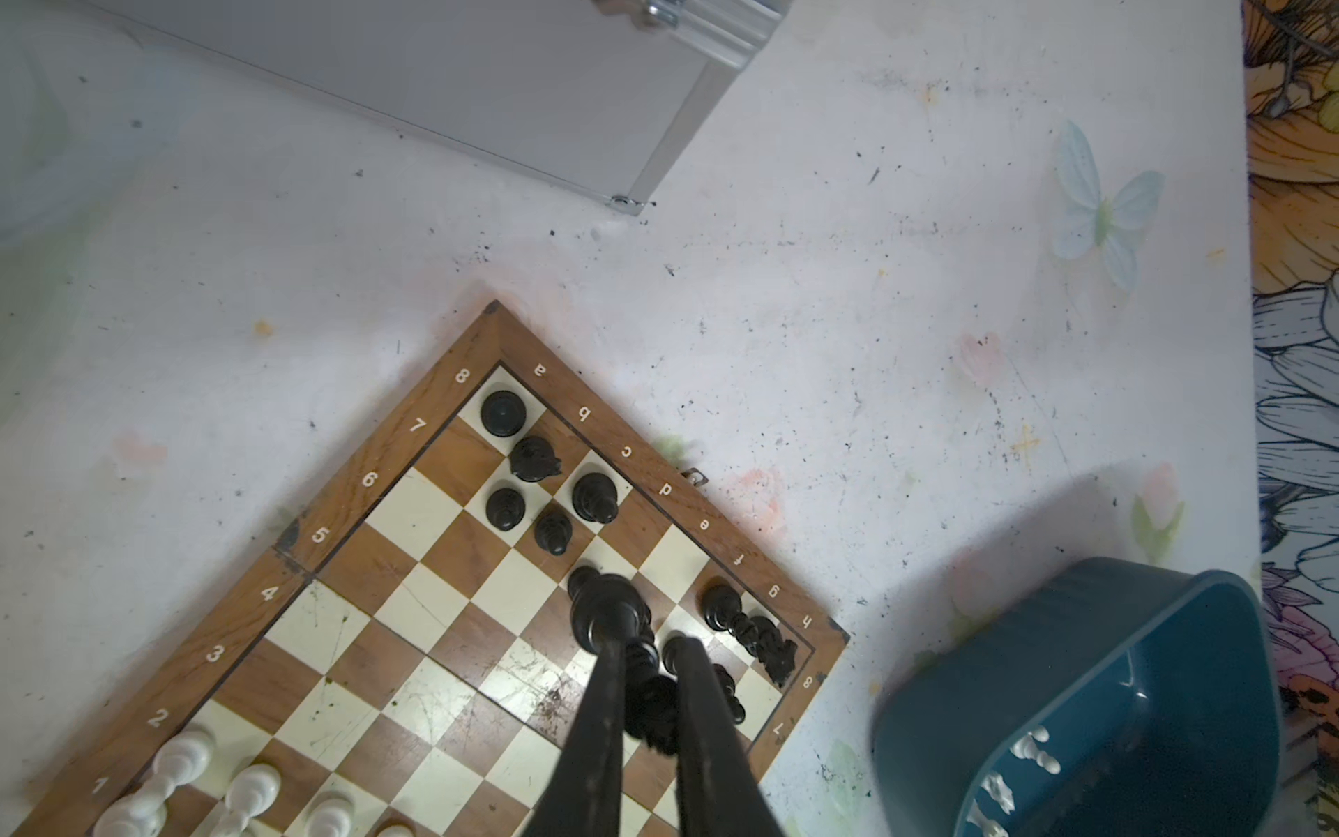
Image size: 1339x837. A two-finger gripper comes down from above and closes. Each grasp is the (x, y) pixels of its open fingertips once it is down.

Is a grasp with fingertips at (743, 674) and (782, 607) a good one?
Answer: Yes

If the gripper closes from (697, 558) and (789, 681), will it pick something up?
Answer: Yes

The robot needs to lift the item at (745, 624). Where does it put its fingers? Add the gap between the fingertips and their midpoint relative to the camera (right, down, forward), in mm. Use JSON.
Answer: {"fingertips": [[734, 660], [769, 602]], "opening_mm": 30, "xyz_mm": [47, 102, 224]}

